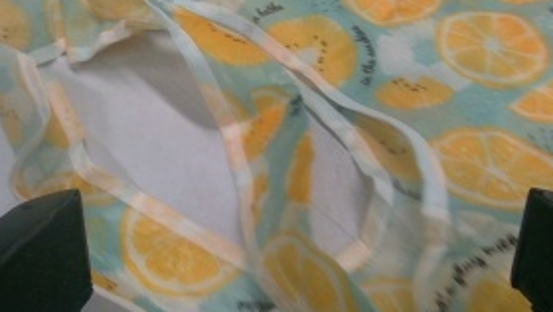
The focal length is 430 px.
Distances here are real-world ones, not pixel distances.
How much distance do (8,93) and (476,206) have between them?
18.8 cm

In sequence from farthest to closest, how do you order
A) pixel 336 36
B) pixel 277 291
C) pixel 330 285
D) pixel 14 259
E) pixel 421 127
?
pixel 336 36
pixel 421 127
pixel 277 291
pixel 330 285
pixel 14 259

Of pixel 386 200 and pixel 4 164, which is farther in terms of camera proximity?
pixel 4 164

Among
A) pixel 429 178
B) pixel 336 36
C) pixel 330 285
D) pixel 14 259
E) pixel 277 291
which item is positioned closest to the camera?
pixel 14 259

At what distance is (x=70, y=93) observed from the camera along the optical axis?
0.199 meters

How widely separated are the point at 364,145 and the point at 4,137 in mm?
162

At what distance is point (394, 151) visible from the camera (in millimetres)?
170

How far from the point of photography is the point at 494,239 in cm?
12.9

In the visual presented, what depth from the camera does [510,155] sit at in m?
0.169

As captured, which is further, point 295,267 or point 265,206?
point 265,206

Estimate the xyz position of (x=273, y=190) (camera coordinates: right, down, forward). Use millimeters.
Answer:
(-1, 14, 167)

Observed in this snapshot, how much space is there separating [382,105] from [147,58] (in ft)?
0.375

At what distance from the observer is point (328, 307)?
10.9 cm

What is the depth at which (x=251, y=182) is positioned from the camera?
17.0 cm

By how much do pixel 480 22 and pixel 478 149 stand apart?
0.076 m

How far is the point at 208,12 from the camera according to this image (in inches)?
8.39

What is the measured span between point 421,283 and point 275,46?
0.125 meters

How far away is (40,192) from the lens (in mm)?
165

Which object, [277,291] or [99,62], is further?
[99,62]

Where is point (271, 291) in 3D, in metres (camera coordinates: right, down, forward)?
(-0.002, 0.042, 0.132)

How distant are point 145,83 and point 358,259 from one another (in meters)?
0.127

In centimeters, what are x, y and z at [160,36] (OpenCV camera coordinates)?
(-5.8, -6.0, 21.7)

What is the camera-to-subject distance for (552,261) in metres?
0.082
